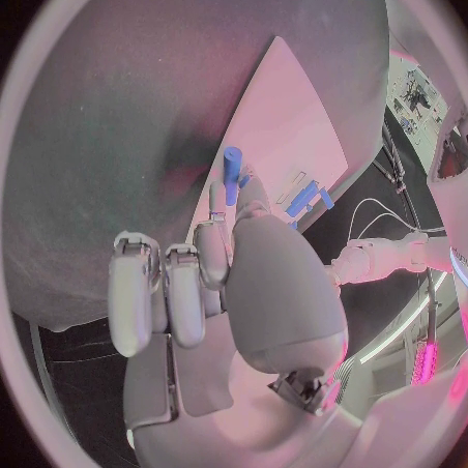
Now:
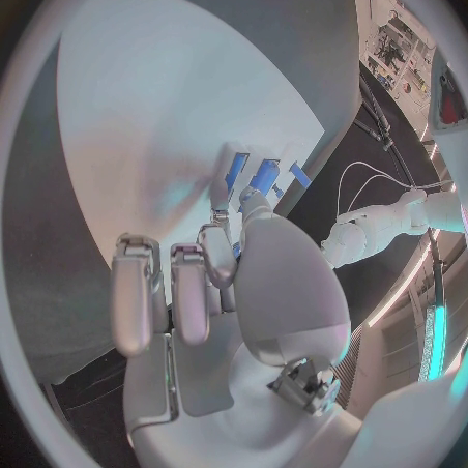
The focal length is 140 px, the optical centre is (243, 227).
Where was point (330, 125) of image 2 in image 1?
[353, 160]
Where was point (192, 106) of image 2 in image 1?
[294, 136]
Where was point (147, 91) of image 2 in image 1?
[283, 120]
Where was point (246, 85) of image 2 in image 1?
[318, 132]
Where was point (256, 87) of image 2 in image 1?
[321, 134]
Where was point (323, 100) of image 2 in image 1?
[353, 144]
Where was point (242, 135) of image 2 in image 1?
[306, 159]
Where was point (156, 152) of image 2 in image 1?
[270, 153]
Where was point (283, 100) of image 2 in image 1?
[330, 143]
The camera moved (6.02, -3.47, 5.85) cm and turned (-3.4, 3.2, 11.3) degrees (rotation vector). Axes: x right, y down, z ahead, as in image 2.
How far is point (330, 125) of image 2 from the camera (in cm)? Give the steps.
Match in image 1: (353, 160)
Lens distortion: too large to triangulate
Depth ≈ 27.0 cm
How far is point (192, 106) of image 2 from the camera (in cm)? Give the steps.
Match in image 1: (294, 136)
Lens distortion: too large to triangulate
Depth ≈ 6.8 cm
